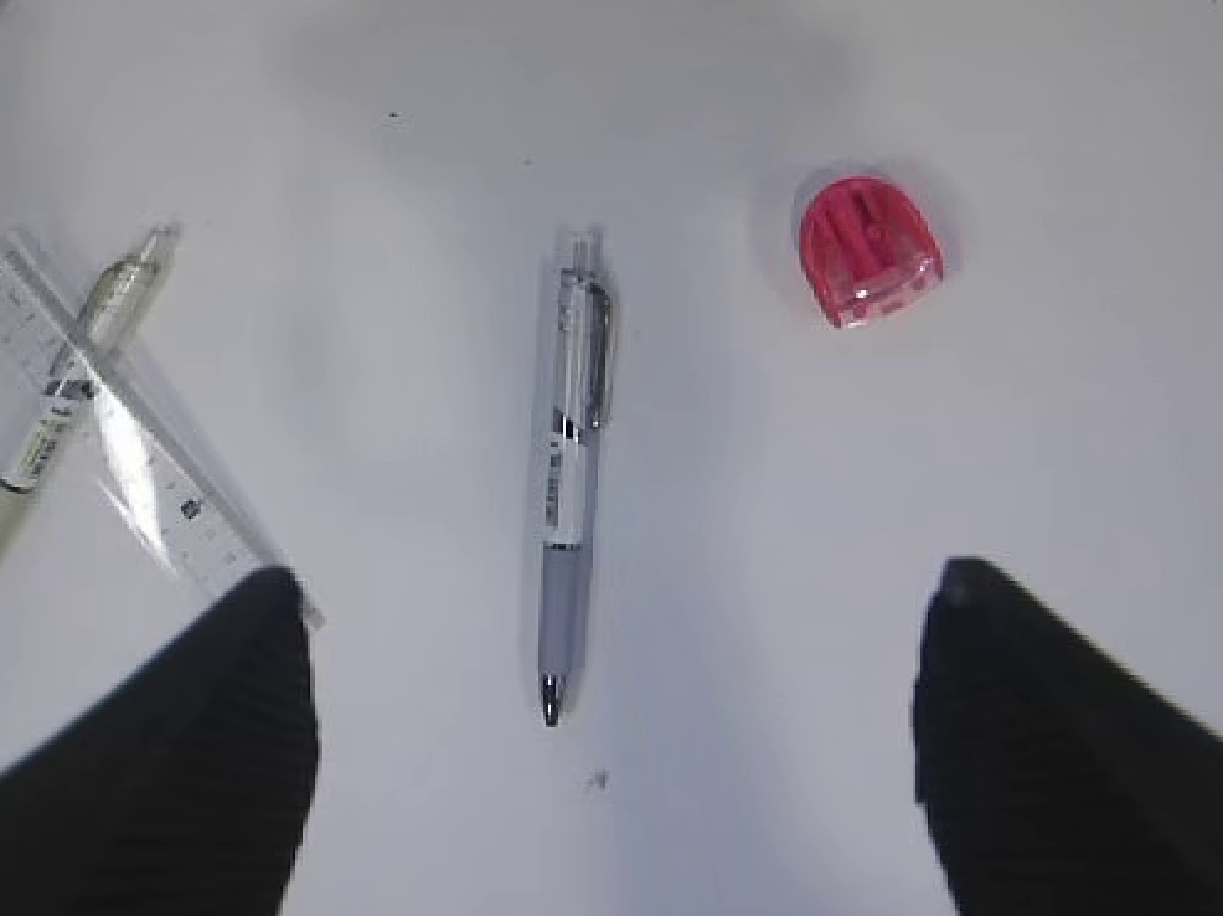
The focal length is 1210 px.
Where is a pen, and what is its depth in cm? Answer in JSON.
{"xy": [581, 296], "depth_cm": 36.9}
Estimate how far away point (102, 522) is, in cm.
40.5
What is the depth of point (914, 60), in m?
0.36
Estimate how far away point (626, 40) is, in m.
0.38
